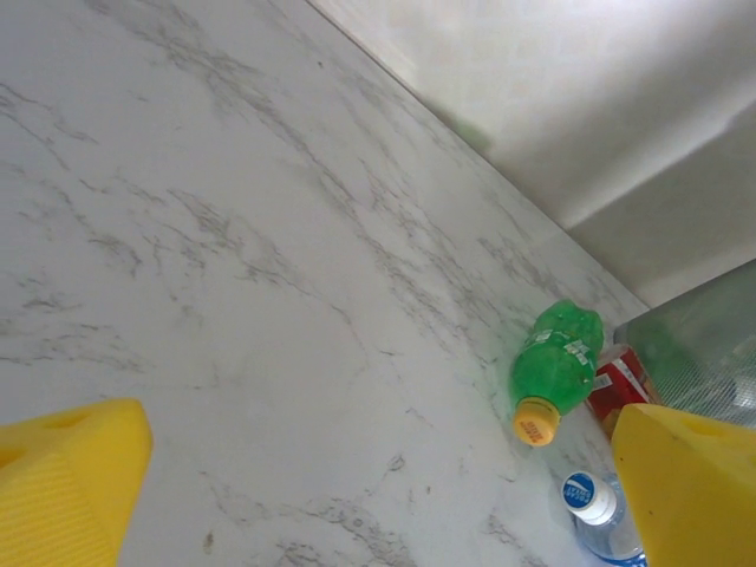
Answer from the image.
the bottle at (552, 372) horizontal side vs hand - Right.
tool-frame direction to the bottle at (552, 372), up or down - Down.
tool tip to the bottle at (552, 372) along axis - 20.9 cm.
